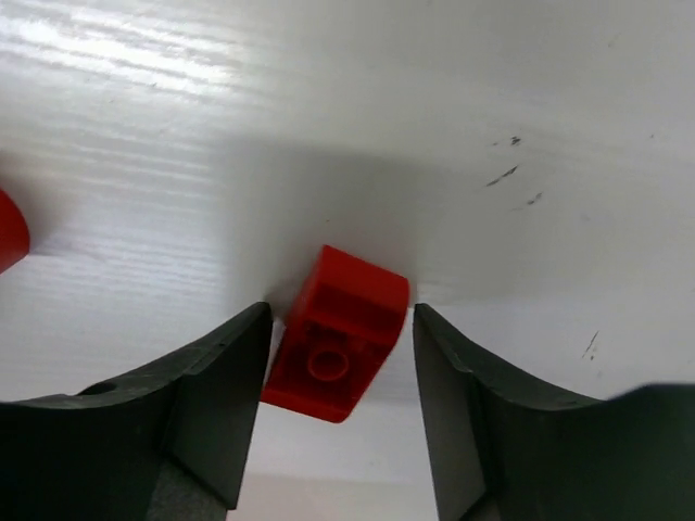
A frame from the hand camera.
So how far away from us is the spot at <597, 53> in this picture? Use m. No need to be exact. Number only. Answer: 0.12
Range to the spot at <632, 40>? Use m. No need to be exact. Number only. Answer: 0.12
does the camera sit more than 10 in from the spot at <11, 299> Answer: no
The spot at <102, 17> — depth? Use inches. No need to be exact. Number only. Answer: 4
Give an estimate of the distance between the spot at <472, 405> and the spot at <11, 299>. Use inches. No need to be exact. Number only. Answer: 6
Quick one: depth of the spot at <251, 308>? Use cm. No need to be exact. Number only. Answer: 14
